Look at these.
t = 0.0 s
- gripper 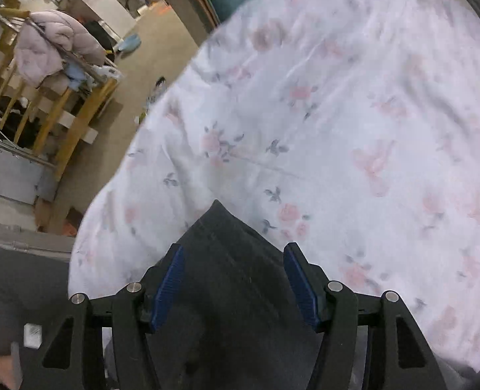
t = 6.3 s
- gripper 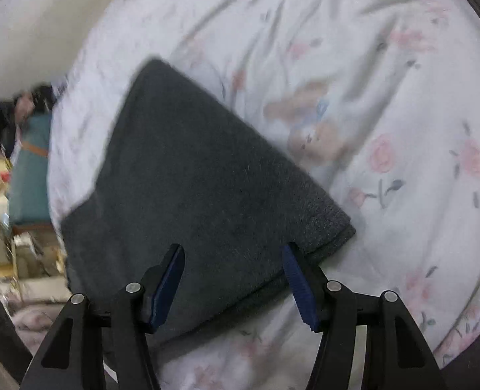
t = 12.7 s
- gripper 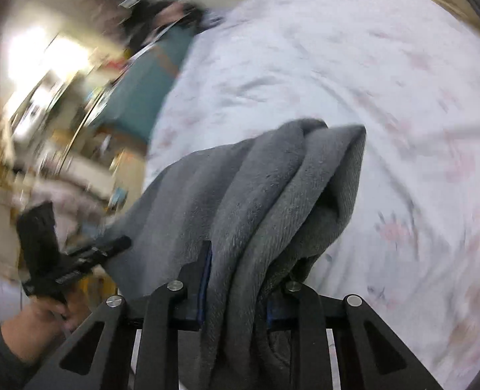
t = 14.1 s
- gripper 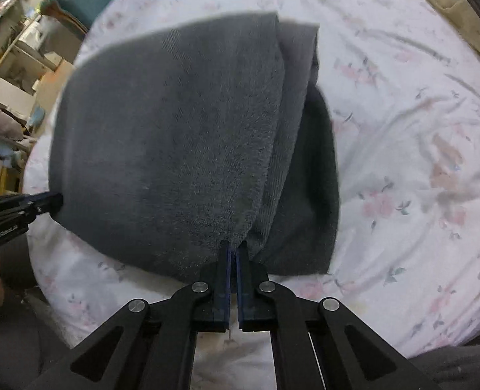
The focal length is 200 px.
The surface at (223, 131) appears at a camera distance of 4.9 inches.
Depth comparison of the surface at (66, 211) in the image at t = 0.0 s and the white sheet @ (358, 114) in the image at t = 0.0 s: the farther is the surface at (66, 211) in the image at t = 0.0 s.
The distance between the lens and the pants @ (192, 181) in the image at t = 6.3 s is 5.9 inches.
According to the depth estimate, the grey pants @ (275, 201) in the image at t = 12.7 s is 3.5 inches from the camera.
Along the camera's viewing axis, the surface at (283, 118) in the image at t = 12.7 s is 12.7 inches out.
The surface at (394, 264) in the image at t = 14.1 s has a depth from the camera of 5.1 inches.
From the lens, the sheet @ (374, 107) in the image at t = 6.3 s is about 3.9 inches away.
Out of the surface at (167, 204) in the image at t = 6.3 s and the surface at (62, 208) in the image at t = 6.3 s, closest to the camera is the surface at (167, 204) in the image at t = 6.3 s.
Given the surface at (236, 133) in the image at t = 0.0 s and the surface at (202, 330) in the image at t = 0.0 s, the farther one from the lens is the surface at (236, 133) in the image at t = 0.0 s.
